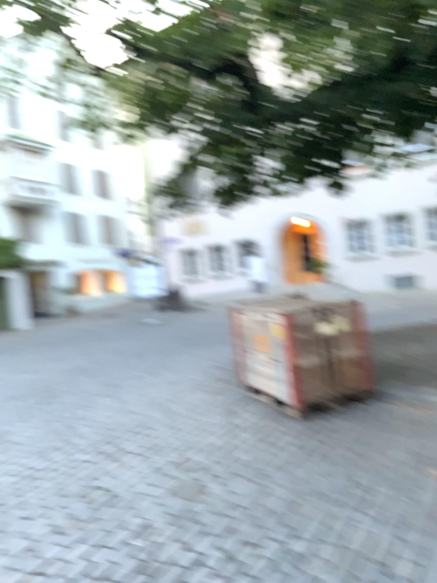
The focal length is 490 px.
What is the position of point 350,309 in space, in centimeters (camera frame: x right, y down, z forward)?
(121, 22, 445)

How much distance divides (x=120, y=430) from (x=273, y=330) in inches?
65.3

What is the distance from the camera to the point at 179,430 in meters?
4.28

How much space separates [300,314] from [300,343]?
0.97 ft

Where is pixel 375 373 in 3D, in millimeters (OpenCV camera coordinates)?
(1432, 800, 4438)

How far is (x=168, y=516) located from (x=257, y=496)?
540 mm

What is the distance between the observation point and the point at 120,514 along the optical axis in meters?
2.93

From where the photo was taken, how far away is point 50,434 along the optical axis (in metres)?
4.39

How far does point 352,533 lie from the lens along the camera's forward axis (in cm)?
244

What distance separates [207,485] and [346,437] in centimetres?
125

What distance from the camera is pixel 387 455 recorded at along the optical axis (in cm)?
340

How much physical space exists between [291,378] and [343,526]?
6.58 ft

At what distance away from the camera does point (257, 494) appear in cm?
298

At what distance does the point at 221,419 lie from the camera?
451 cm

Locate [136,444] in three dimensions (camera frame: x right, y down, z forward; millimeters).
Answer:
(-671, 1317, 4062)

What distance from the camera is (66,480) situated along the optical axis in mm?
3498

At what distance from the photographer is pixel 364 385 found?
4.37 meters
